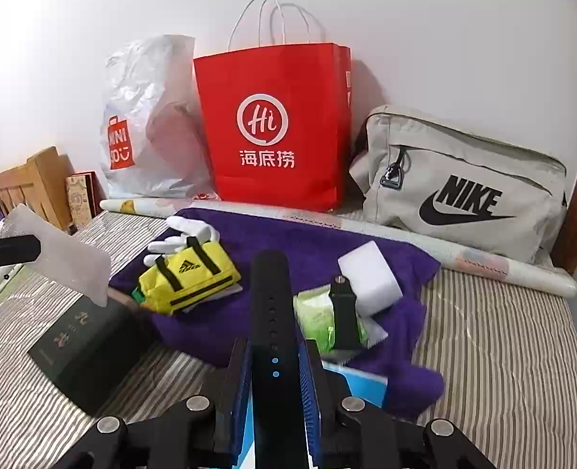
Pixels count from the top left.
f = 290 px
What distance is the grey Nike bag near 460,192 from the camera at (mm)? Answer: 344
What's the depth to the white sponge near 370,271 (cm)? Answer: 29.4
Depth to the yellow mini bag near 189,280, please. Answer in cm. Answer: 29.8
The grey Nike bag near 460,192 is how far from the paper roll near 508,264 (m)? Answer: 0.119
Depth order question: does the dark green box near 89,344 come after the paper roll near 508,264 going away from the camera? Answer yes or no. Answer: no
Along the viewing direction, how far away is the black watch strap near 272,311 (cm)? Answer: 13.6
